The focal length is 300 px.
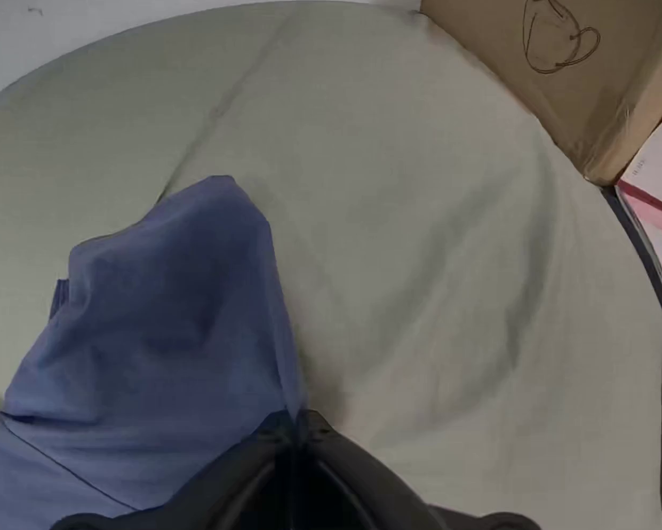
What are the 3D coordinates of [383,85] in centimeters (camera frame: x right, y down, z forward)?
(5.7, -18.1, 27.3)

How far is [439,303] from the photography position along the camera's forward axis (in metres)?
0.154

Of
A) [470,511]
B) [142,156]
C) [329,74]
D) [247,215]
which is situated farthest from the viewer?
[329,74]

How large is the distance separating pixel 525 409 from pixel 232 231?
0.188 metres

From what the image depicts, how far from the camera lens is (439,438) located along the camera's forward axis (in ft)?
0.391

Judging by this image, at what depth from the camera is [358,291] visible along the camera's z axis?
6.03 inches

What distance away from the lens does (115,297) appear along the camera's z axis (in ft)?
0.451

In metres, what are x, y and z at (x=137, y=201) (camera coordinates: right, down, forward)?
(-0.127, -0.045, 0.173)

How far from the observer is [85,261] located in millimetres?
140

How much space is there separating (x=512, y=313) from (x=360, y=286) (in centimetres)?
9.2

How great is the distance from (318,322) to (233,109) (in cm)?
19.8

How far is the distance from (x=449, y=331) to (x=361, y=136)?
154 millimetres

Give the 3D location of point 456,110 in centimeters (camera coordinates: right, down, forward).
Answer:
(12.7, -15.3, 26.4)

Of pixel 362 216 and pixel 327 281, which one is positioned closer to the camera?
pixel 327 281

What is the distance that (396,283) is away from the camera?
157 mm

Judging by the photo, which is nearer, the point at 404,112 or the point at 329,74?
the point at 404,112

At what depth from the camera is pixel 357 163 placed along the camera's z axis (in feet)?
0.665

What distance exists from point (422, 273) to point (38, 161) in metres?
0.364

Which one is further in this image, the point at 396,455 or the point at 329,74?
the point at 329,74

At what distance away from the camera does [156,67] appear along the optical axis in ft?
0.957

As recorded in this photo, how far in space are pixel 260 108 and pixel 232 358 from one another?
20.4 centimetres

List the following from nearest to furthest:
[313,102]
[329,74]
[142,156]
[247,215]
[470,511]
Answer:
1. [470,511]
2. [247,215]
3. [142,156]
4. [313,102]
5. [329,74]

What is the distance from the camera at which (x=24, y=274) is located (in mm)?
137
